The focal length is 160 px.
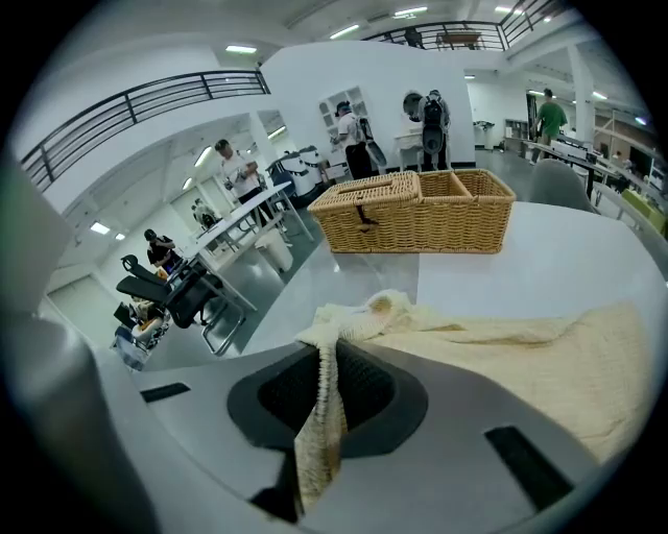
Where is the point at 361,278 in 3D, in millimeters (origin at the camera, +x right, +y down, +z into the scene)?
(44, 25, 243)

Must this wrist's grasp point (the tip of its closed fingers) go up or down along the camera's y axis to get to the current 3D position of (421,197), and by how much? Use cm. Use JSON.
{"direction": "up", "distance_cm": 14.1}

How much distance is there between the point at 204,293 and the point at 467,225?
156.8 centimetres

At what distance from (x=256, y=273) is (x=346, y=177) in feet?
8.686

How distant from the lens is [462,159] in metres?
2.241

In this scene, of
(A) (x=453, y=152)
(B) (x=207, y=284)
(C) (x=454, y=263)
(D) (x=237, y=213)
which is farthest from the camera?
(A) (x=453, y=152)

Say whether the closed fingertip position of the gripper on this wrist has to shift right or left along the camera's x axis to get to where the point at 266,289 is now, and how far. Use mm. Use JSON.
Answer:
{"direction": "left", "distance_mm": 697}

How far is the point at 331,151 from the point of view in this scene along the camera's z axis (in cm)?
312.4

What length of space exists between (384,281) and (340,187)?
0.208 metres

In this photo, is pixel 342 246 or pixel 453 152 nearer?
pixel 342 246

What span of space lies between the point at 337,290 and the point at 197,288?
62.29 inches

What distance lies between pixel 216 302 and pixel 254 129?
3.567m

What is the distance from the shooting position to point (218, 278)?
115.2cm

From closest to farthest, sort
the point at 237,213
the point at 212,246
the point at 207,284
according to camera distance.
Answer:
the point at 207,284 < the point at 237,213 < the point at 212,246

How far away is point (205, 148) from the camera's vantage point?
2781 millimetres

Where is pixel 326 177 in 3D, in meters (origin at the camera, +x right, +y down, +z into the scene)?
(-0.165, -1.892, 3.223)

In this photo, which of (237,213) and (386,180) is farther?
(237,213)

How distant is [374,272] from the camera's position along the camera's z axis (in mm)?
243

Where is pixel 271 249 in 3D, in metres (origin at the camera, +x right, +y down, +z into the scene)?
(-0.589, -0.129, 1.440)

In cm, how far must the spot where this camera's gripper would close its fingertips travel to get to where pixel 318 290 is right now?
15.1

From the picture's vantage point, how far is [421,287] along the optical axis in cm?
19.4

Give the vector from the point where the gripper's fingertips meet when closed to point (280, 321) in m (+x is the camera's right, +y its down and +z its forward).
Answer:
(-0.078, 0.040, 0.127)

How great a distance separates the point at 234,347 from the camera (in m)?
1.141

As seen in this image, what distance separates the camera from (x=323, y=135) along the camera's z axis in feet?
9.603

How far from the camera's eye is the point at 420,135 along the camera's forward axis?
2.109 metres

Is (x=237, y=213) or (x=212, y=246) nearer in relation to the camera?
(x=237, y=213)

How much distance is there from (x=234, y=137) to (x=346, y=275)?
561.9 centimetres
